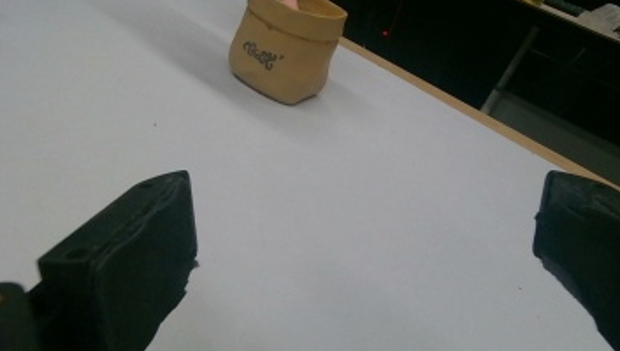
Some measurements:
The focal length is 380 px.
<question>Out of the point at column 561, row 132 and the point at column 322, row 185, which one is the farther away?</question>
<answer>The point at column 561, row 132.</answer>
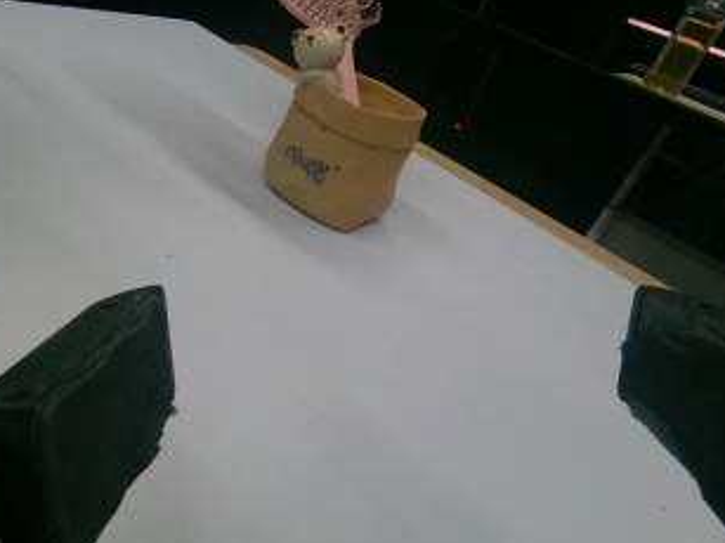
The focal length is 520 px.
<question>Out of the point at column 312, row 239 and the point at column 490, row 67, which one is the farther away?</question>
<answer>The point at column 490, row 67.</answer>
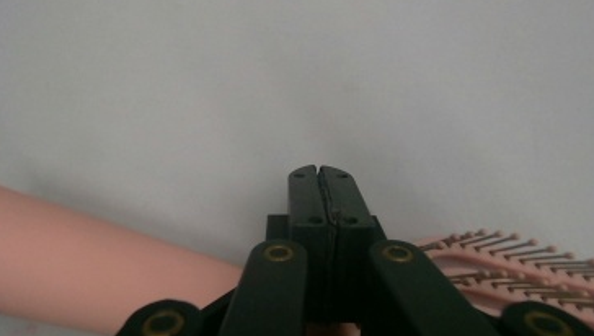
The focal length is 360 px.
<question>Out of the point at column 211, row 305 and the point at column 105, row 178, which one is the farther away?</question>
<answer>The point at column 105, row 178.</answer>
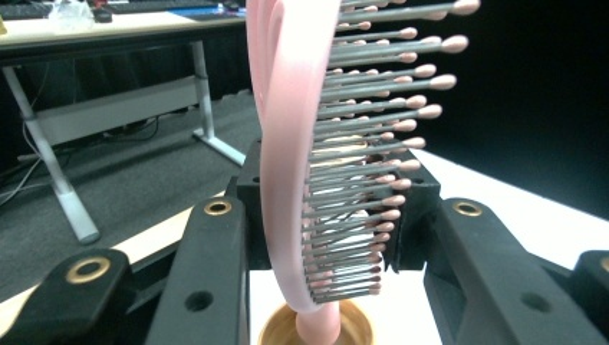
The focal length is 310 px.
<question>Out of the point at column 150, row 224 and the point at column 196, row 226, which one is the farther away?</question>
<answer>The point at column 150, row 224.</answer>
